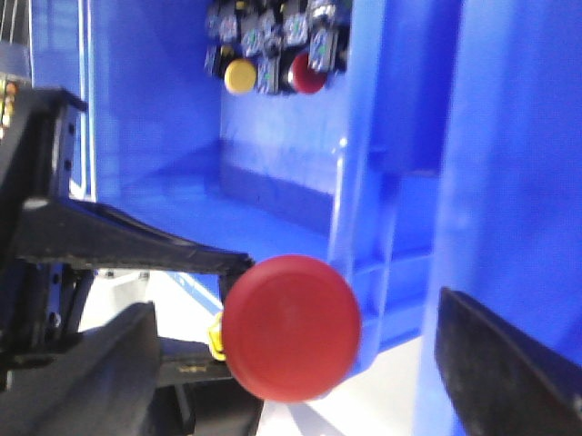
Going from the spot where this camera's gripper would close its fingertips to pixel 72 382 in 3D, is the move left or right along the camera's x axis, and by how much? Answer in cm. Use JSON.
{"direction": "left", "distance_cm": 3.9}

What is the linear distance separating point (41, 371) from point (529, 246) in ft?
0.442

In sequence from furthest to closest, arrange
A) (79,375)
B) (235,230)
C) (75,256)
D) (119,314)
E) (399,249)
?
1. (235,230)
2. (399,249)
3. (75,256)
4. (119,314)
5. (79,375)

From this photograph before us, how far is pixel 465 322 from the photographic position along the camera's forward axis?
0.100m

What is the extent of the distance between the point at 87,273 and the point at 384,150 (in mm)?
136

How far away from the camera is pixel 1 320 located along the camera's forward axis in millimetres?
153

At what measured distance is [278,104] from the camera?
473mm

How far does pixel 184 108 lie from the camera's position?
1.838ft

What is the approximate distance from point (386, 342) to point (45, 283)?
14.7 cm

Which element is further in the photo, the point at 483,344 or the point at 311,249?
the point at 311,249

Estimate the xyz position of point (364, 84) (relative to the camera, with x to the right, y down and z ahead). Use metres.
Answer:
(0.027, -0.048, 0.173)

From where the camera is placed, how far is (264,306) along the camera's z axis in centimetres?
12.1

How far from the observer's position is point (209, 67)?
52.9 cm

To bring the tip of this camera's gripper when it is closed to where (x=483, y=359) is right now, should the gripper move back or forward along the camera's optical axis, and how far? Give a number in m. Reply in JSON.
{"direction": "back", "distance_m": 0.024}

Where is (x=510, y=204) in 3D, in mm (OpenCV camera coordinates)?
(66, -1, 137)

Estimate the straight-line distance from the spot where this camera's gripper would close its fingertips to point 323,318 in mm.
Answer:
9

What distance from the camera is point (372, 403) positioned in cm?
36.9

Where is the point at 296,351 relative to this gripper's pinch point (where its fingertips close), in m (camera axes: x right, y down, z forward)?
(0.000, 0.007, 0.004)

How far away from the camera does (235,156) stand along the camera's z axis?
55.2 centimetres

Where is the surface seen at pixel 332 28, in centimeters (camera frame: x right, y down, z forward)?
(3.0, -14.4, 35.8)

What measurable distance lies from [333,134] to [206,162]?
230 mm

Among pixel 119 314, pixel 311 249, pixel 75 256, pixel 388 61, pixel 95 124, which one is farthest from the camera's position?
pixel 95 124

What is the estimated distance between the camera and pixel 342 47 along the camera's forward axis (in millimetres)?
363

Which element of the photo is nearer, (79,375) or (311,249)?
(79,375)

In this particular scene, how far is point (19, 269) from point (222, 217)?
1.070ft

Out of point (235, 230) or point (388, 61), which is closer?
point (388, 61)
